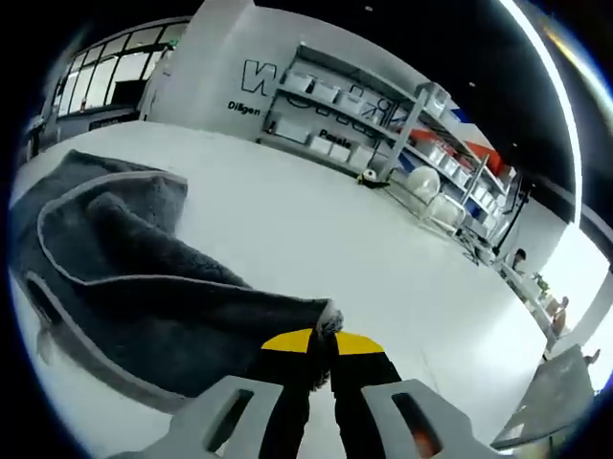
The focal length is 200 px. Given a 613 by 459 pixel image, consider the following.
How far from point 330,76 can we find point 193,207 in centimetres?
268.9

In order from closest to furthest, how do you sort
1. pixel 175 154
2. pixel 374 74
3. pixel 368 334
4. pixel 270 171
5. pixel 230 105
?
pixel 368 334, pixel 175 154, pixel 270 171, pixel 374 74, pixel 230 105

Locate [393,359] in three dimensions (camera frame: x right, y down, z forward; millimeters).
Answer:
(85, 133, 184)

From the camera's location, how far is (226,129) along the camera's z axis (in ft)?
7.064

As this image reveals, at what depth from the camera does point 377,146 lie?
2.535m

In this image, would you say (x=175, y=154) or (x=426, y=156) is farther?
(x=426, y=156)

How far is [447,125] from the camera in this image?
198.7 centimetres

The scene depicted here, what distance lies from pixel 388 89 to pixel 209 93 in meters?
2.199

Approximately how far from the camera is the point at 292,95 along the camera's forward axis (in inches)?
81.09

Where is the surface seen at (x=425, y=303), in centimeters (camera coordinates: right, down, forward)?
(19.2, 11.5, 30.7)

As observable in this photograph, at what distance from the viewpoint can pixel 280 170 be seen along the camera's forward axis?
62.9 centimetres

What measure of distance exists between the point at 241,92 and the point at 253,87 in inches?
6.18

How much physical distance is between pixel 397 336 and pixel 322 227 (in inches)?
9.64

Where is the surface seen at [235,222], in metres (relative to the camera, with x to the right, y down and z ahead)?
(-0.121, -0.024, 0.286)

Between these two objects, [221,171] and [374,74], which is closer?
[221,171]

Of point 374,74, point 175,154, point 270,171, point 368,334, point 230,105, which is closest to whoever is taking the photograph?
point 368,334

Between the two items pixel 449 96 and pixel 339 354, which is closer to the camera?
pixel 339 354

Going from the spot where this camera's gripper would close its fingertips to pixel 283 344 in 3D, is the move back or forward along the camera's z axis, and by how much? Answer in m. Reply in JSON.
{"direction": "back", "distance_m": 0.041}

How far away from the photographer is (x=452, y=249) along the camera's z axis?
0.768 metres

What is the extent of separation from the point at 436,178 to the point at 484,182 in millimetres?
3382

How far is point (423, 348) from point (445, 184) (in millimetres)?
3579

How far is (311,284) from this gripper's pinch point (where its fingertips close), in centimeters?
11.7

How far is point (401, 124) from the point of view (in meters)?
2.395

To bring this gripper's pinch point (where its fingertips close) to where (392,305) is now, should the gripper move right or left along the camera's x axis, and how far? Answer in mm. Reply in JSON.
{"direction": "right", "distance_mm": 98}

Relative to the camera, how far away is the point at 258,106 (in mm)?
2089

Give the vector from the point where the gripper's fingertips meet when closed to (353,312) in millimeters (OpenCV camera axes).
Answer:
(34, 33, 102)

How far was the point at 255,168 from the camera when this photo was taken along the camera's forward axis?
55.2 cm
